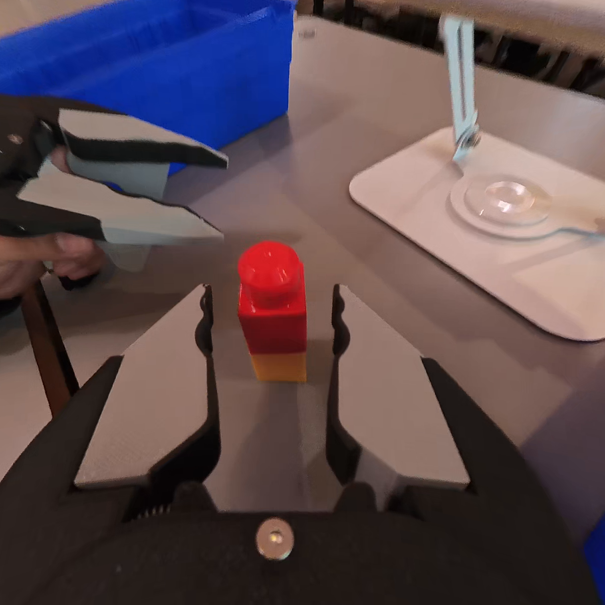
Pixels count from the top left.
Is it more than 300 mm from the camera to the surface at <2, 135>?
no
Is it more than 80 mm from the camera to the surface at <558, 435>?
yes
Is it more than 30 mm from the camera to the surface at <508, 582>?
yes
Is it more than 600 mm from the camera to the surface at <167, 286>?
no
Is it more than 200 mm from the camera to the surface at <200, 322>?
no
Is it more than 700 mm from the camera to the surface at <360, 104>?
no
